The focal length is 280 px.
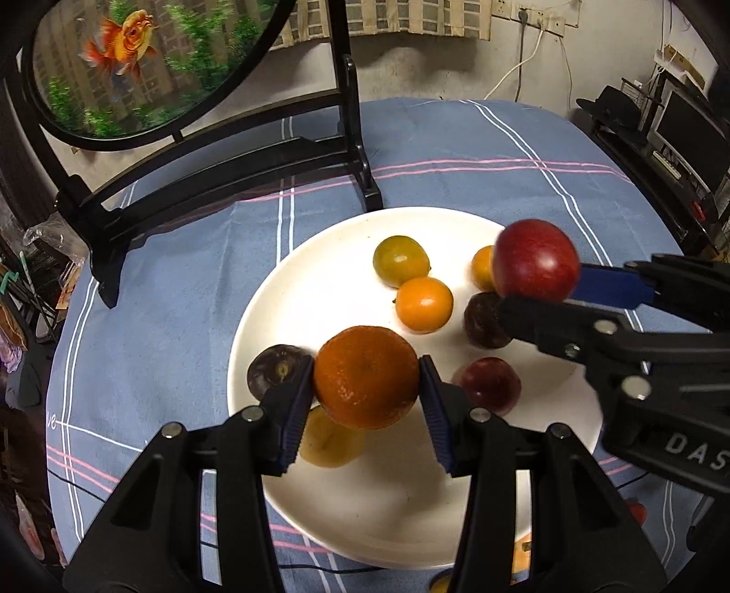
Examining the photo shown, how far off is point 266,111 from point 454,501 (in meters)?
0.338

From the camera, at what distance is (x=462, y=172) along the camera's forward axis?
27.6 centimetres

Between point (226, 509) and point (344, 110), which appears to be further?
point (344, 110)

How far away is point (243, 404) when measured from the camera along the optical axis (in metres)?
0.153

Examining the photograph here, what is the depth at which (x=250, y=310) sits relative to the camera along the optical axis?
7.24 inches

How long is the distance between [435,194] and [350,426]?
23.5 cm

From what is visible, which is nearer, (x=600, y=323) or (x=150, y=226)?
(x=600, y=323)

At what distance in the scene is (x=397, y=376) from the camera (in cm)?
10.1

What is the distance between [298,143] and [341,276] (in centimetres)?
15.2

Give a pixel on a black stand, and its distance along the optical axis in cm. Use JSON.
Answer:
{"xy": [219, 151], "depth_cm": 35.9}

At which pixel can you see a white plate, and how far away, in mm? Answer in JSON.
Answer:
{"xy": [314, 274], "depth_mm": 210}

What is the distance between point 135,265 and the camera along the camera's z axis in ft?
0.861

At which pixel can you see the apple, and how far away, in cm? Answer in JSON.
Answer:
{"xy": [534, 259], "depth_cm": 9.1}

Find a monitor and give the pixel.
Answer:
(685,132)

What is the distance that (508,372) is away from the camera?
0.140m

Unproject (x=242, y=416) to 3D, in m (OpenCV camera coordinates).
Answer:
(-0.037, 0.039, 0.073)

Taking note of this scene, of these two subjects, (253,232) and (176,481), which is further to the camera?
(253,232)

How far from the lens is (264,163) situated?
0.849ft

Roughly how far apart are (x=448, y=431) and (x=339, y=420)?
0.151 feet

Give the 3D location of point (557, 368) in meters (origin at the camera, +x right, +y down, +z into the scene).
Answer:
(0.139, 0.057, 0.162)

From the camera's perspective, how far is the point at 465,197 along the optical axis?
258 millimetres
